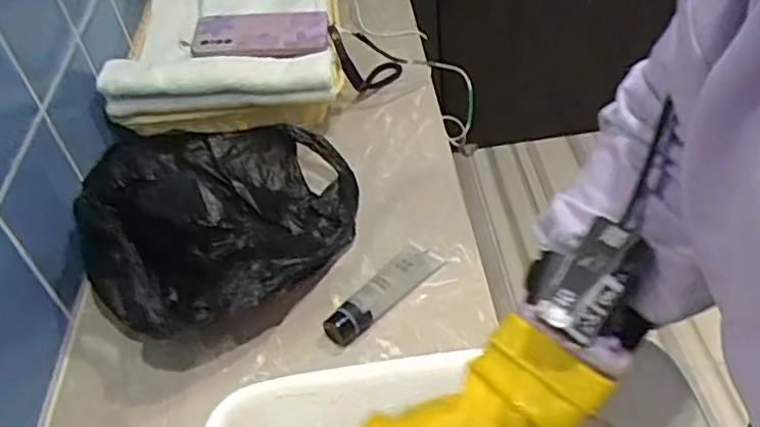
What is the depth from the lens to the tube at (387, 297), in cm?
65.8
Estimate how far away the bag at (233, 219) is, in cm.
69.0
